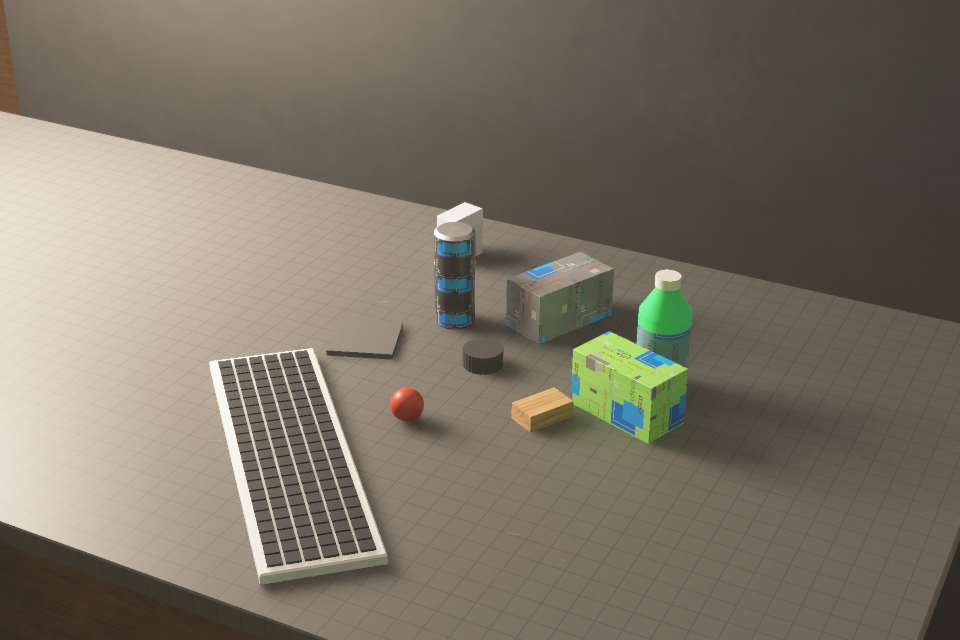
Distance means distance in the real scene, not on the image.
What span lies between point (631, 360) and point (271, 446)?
42.4 cm

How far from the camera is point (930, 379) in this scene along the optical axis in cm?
185.0

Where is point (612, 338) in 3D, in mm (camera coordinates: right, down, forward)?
(158, 22, 1781)

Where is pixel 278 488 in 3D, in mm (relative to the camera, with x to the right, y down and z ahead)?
(-216, 181, 1608)

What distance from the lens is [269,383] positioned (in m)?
1.797

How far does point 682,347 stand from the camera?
1773 millimetres

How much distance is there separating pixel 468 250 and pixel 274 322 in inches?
10.97

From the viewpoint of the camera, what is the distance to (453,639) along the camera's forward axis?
142.3cm

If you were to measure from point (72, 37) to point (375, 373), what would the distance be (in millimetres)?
1232

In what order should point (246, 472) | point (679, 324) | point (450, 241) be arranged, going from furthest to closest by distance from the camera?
1. point (450, 241)
2. point (679, 324)
3. point (246, 472)

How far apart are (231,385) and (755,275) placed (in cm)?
90.4

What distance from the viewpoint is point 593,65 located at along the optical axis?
7.495ft

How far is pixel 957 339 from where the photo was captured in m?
1.939

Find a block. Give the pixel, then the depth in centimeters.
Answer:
[542,409], 174.2 centimeters

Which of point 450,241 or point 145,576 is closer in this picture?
point 145,576

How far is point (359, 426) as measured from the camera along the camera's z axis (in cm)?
174.7

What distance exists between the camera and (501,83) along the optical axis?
2.372 m

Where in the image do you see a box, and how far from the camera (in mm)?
(559, 297), 1907 mm

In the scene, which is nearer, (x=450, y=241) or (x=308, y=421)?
(x=308, y=421)
